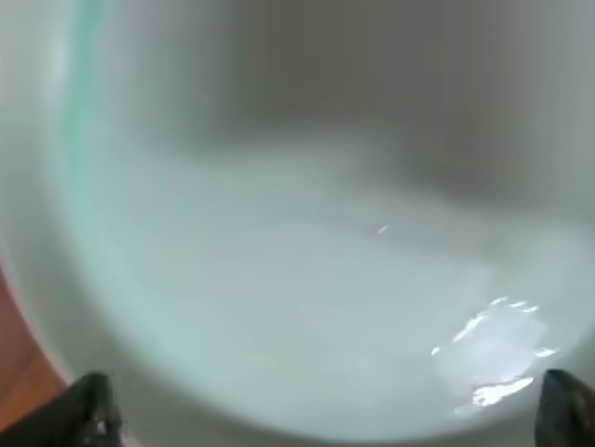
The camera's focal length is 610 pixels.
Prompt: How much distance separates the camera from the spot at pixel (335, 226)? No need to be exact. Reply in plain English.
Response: The z-distance from the camera to the spot at pixel (335, 226) is 16 cm.

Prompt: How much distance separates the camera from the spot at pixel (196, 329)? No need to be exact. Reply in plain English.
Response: The z-distance from the camera to the spot at pixel (196, 329) is 18 cm.

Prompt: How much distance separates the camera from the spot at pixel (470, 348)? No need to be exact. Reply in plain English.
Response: The z-distance from the camera to the spot at pixel (470, 348) is 15 cm.

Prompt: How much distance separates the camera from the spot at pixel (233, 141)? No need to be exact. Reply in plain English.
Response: The z-distance from the camera to the spot at pixel (233, 141) is 17 cm.

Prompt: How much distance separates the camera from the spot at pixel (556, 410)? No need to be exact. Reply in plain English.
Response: The z-distance from the camera to the spot at pixel (556, 410) is 9 cm.

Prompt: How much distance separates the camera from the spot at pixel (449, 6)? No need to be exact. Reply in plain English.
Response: The z-distance from the camera to the spot at pixel (449, 6) is 14 cm.

